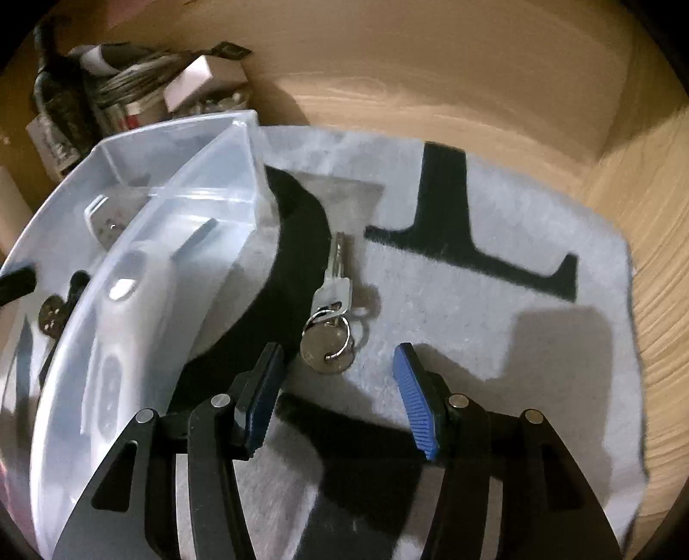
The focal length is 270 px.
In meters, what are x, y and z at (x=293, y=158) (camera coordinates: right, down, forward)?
(-0.038, -0.109, 0.209)

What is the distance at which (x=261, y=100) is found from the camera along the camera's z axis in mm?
260

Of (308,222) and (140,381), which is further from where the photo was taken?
(308,222)

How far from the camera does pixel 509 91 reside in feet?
0.56

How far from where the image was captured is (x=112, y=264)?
61mm

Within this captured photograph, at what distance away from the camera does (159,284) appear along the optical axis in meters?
0.11

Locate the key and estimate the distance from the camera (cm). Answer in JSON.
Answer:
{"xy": [334, 276], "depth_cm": 14.3}

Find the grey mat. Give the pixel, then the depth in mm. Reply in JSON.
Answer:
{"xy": [495, 301], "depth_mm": 137}

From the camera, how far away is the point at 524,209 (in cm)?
17.4

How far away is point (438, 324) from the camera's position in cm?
13.0

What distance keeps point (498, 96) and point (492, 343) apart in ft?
0.81

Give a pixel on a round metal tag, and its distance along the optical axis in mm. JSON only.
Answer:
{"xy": [327, 350], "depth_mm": 122}

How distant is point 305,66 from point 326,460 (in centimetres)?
33.9

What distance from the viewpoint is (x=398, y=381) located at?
10.6cm

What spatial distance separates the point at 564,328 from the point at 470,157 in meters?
0.17

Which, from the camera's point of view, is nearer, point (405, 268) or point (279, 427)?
point (279, 427)

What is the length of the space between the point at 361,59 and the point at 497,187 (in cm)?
18.6

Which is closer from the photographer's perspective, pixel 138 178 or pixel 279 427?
pixel 279 427

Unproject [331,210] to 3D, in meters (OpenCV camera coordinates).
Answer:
(-0.004, -0.051, 0.175)

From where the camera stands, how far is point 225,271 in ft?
0.49

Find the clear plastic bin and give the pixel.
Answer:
[142, 223]
